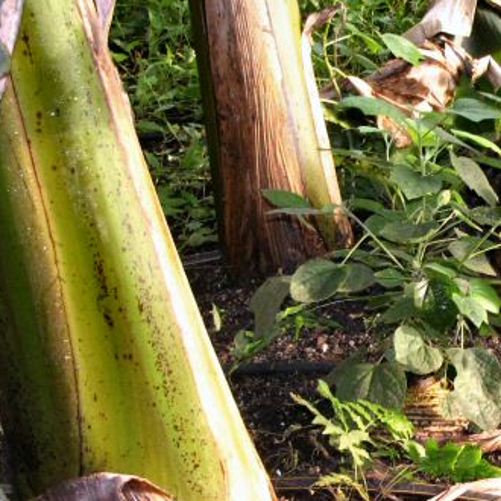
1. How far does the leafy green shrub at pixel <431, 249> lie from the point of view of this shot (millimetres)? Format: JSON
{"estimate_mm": 2350}
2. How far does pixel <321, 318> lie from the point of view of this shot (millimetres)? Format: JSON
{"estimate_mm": 2479}
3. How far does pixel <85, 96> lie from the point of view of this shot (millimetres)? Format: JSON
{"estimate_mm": 1631}
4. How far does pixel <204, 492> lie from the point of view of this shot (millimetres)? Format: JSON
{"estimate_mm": 1770}
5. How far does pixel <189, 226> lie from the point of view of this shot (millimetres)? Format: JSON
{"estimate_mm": 2853}
